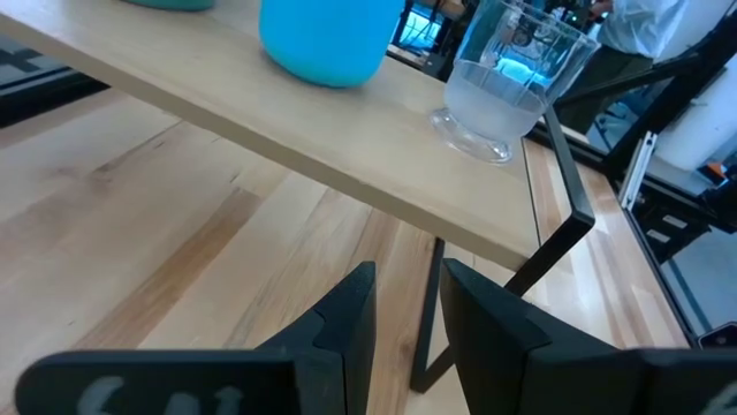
deeper object, pixel (7, 240) vs pixel (714, 134): pixel (714, 134)
pixel (36, 276) rearward offset from pixel (318, 164): 56 mm
how much farther pixel (123, 229) is than pixel (594, 360): 241 mm
estimated depth of pixel (465, 346): 85 mm
Distance (pixel (465, 346), pixel (318, 164)): 121 mm
